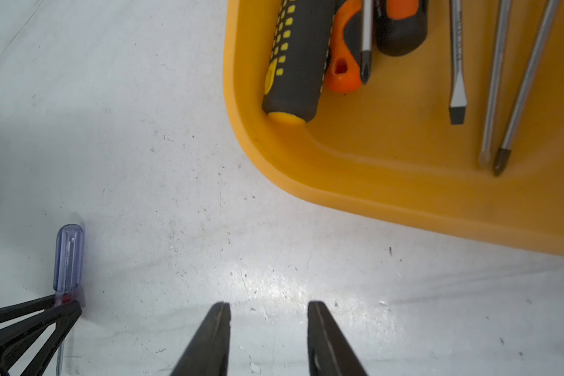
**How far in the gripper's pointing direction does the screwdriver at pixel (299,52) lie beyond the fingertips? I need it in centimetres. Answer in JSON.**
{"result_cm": 6.3}

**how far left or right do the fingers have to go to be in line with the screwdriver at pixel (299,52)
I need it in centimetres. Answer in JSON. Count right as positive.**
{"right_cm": 1.2}

